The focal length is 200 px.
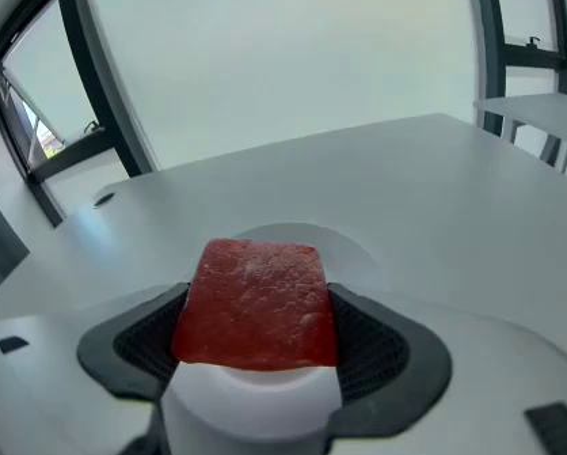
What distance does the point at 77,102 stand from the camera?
59.2 cm

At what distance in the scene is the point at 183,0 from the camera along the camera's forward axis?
14.96 inches

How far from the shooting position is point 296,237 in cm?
19.3

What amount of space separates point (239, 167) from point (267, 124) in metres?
0.476

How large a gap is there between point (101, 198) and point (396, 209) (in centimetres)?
57.2

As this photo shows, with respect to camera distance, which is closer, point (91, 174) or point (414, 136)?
point (414, 136)

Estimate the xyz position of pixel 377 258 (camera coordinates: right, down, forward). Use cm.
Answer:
(7.3, 2.6, 15.9)

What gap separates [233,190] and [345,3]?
0.770 metres

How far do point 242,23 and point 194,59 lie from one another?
0.709ft

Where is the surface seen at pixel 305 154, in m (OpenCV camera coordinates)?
(0.040, -0.123, 0.334)

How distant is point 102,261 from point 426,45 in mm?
1135

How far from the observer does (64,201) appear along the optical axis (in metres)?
0.933

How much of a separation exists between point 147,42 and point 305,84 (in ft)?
2.090

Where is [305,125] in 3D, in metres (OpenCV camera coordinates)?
(0.096, -0.392, 0.738)

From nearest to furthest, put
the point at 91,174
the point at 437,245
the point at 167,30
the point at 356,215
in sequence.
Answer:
the point at 437,245
the point at 356,215
the point at 167,30
the point at 91,174

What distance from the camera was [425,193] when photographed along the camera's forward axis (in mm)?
202

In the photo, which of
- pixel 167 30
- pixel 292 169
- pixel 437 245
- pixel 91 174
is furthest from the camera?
pixel 91 174

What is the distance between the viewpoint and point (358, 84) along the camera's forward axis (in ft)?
2.094

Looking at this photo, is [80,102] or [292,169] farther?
[80,102]

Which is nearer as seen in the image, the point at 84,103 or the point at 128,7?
the point at 128,7

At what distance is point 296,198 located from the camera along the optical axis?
0.242 meters

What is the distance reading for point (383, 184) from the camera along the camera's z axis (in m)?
0.231

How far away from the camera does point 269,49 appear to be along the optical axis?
1.770 feet
